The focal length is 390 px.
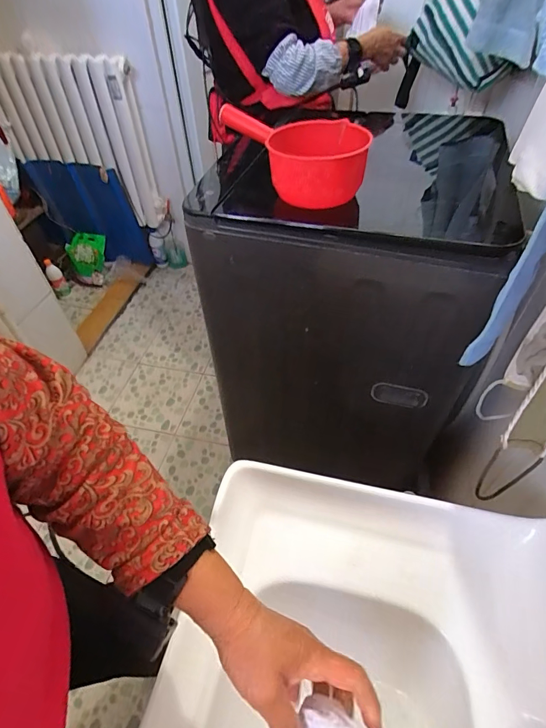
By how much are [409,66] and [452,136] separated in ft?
0.72

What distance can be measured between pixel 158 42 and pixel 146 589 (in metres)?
1.45

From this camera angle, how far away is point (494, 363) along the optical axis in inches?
33.64

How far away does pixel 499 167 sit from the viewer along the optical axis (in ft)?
3.29

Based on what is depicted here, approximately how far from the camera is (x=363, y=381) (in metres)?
0.80

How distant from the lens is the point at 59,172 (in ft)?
5.14

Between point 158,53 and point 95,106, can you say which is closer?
point 158,53

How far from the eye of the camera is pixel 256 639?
0.31m

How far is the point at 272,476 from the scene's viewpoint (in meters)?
0.59

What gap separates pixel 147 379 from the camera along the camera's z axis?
1592mm

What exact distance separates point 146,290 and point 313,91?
120.6cm

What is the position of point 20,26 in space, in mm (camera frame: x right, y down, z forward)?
(-779, -1044, 1215)

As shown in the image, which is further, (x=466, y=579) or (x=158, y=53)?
(x=158, y=53)

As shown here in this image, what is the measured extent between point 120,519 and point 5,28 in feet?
5.37

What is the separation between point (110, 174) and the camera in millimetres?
1501

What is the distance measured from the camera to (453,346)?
696 mm

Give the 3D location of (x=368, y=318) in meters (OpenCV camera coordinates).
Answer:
(0.168, -0.080, 0.689)

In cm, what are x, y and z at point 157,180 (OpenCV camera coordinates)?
(-46.1, -73.3, 157.3)

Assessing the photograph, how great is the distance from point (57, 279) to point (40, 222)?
0.843ft

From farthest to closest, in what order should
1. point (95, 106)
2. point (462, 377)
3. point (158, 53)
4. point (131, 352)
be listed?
point (131, 352) → point (95, 106) → point (158, 53) → point (462, 377)

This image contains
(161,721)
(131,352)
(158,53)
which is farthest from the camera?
(131,352)

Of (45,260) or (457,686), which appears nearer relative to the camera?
(457,686)

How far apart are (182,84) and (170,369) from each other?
0.98 meters
